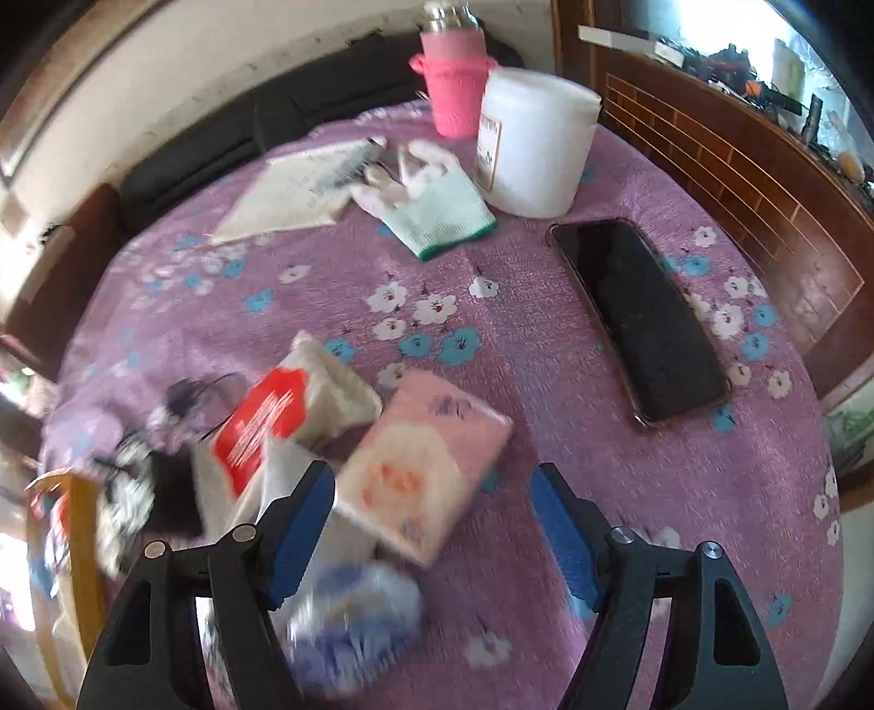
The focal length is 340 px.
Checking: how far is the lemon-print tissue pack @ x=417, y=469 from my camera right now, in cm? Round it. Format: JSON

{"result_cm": 14}

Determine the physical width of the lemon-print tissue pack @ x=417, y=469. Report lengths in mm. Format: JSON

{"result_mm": 54}

